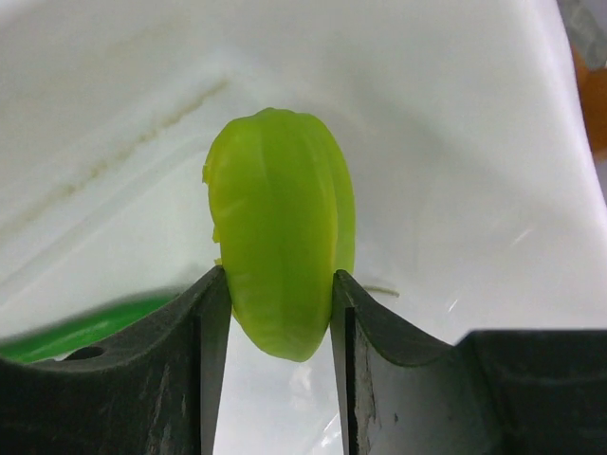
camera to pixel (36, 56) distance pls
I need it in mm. That's 180 mm.
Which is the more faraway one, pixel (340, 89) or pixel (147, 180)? It would be pixel (340, 89).
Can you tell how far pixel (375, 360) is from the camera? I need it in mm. Roughly 64 mm from the viewpoint.
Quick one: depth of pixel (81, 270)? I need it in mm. It's roughly 196 mm from the lens.
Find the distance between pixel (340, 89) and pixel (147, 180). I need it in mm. It comes to 126 mm.
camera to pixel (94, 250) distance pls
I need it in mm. Its depth is about 199 mm.
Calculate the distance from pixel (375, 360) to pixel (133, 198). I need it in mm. Estimated: 174 mm.
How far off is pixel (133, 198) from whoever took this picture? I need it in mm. That's 205 mm.
